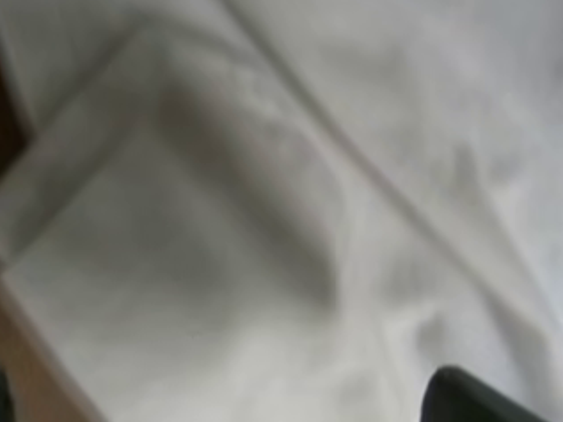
The estimated depth of the point at (375, 238) from the camera is 143 millimeters.
The picture puts the point at (386, 9) at a depth of 126 millimeters.
The range from the camera to the point at (315, 176) is 136 millimeters.
The real-world distance between the point at (43, 270) and the point at (315, 176) is approximately 70 millimeters.
From where the picture was taken, the point at (308, 46) is about 127 millimeters away.
The camera is separated from the point at (20, 132) by 126 millimeters.
Seen from the camera, the point at (43, 270) lies at a depth of 137 millimeters.
